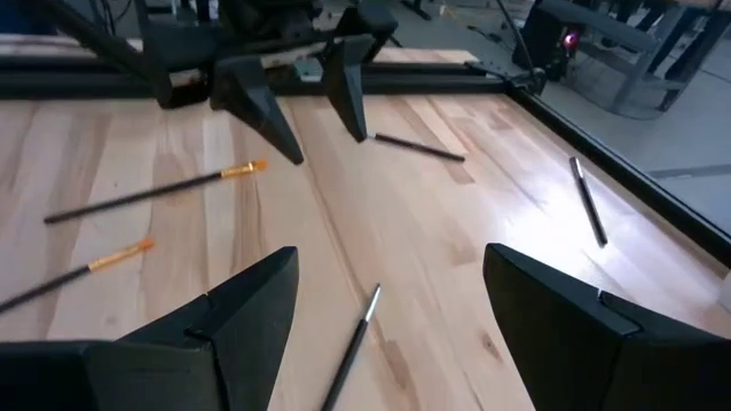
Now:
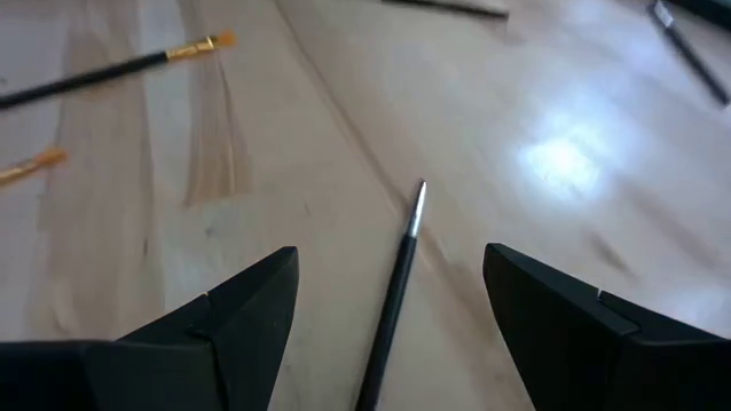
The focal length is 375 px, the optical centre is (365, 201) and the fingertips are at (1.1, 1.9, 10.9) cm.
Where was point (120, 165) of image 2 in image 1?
[188, 253]
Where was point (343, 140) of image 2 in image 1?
[331, 248]
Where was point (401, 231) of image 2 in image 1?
[359, 317]
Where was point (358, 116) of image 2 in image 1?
[343, 231]
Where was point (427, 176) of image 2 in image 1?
[383, 281]
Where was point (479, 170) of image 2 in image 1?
[419, 280]
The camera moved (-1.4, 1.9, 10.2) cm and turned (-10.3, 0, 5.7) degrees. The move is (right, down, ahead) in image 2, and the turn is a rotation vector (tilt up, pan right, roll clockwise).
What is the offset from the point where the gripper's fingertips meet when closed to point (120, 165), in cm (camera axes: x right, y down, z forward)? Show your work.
In image 1: (188, 253)
Lens distortion: small
With the camera's turn undone = (188, 253) rotated by (10.3, 0, -5.7) degrees = (193, 202)
Parallax in x = 193 - 120 = 73 px
Pixels from centre = 193 - 365 = -172 px
Depth = (focal length * move right - pixels from centre * move ahead) / parallax = (375 * (-1.4) - (-172) * 10.2) / 73 = (-525 - (-1754.4)) / 73 = 1229.4 / 73 = 16.8 cm
Right of the camera = (x - centre x) * depth / focal length = (120 - 365) * 16.8 / 375 = -11.0 cm
Down from the camera = (y - centre y) * depth / focal length = (165 - 201) * 16.8 / 375 = -1.6 cm
From the fingertips = (right, down, depth) - fingertips = (-11.0, -1.6, 16.8) - (1.1, 1.9, 10.9) = (-12.1, -3.5, 5.9) cm
Would closing now pinch that exact spot? no
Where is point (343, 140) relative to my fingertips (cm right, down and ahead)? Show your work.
In image 1: (331, 248)
Lens distortion: small
With the camera's turn undone = (331, 248) rotated by (10.3, 0, -5.7) degrees = (333, 184)
Parallax in y = 184 - 140 = 44 px
Pixels from centre = 184 - 201 = -17 px
Depth = (focal length * move down - pixels from centre * move ahead) / parallax = (375 * 1.9 - (-17) * 10.2) / 44 = (712.5 - (-173.4)) / 44 = 885.9 / 44 = 20.1 cm
Right of the camera = (x - centre x) * depth / focal length = (343 - 365) * 20.1 / 375 = -1.2 cm
Down from the camera = (y - centre y) * depth / focal length = (140 - 201) * 20.1 / 375 = -3.3 cm
From the fingertips = (right, down, depth) - fingertips = (-1.2, -3.3, 20.1) - (1.1, 1.9, 10.9) = (-2.3, -5.2, 9.2) cm
Would closing now pinch that exact spot? no
